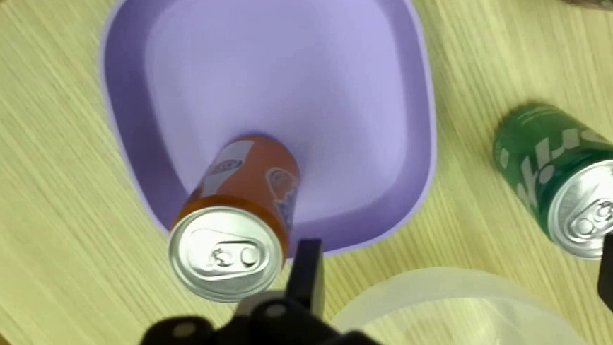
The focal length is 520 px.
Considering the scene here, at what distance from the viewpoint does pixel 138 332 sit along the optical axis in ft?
1.285

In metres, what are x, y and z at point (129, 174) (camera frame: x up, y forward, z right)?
(-0.002, 0.324, -0.104)

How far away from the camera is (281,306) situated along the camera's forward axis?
0.117 m

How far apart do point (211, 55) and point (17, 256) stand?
0.655 ft

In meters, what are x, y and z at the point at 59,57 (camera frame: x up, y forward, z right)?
(0.068, 0.333, -0.146)

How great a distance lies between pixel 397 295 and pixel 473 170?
0.324ft

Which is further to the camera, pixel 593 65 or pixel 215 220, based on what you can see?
pixel 593 65

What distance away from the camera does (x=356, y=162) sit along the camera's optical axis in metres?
0.340

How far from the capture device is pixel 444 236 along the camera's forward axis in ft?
1.176

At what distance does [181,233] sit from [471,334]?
240mm

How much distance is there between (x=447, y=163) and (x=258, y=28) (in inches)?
5.79

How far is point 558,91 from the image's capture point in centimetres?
32.0

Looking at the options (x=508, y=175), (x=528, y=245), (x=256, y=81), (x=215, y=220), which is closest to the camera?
(x=215, y=220)

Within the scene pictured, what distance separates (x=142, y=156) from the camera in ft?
1.085

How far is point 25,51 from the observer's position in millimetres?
333

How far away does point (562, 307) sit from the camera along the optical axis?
371mm

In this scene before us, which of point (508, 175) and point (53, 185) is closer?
point (508, 175)

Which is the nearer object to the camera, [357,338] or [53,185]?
[357,338]

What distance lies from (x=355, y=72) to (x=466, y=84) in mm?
71

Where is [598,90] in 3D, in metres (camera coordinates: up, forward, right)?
(0.053, 0.318, 0.187)

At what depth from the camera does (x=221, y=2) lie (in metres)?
0.314

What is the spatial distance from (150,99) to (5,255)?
158 mm

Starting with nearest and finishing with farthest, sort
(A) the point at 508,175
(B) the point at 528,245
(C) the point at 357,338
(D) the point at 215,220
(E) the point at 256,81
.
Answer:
(C) the point at 357,338, (D) the point at 215,220, (A) the point at 508,175, (E) the point at 256,81, (B) the point at 528,245
